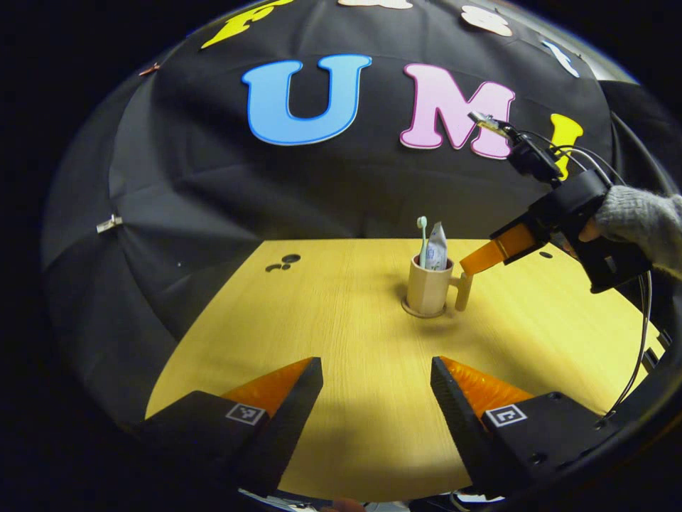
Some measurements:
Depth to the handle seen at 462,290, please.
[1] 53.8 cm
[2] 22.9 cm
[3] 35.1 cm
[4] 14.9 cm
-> [3] 35.1 cm
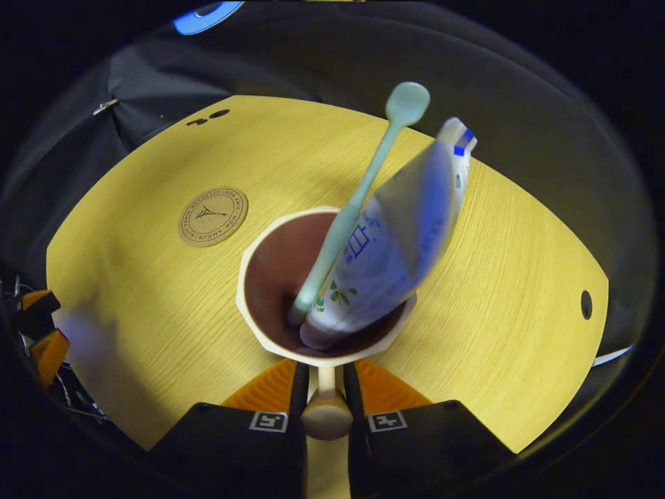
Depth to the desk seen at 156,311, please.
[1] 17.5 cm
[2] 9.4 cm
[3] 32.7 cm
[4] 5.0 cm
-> [1] 17.5 cm
